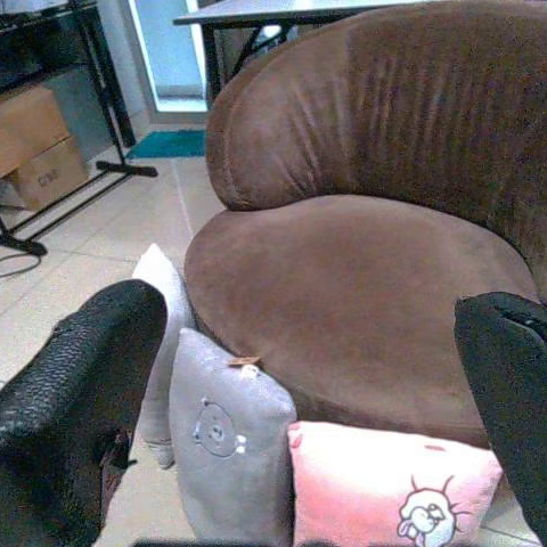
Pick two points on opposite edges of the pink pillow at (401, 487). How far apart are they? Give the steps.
Real size ≈ 25.2 cm
Edge pixels: (294, 482), (495, 493)
Size in the image = √((495 - 294)² + (493 - 482)²) = 201 px
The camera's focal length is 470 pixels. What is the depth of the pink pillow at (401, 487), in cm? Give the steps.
Distance = focal length × real size / size in the image = 470 × 25.2 / 201 = 58.9 cm
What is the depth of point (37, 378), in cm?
6.4
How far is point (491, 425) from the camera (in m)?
0.088
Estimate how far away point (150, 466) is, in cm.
99.1
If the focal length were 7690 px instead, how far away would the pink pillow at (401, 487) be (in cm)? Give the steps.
Distance = focal length × real size / size in the image = 7690 × 25.2 / 201 = 964.1 cm
